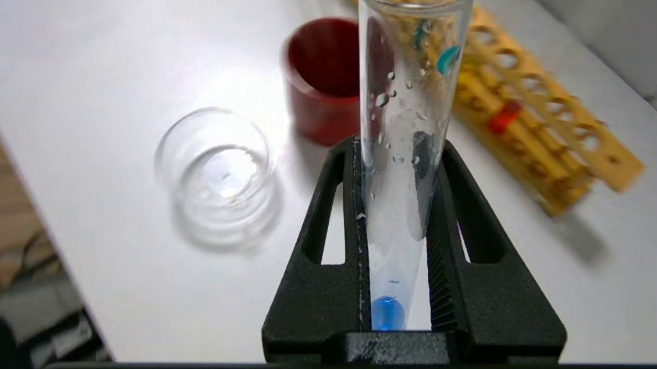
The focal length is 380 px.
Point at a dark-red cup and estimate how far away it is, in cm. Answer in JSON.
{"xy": [322, 45], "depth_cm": 31.5}
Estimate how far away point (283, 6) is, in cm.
42.1
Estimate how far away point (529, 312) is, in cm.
7.9
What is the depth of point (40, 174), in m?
0.301
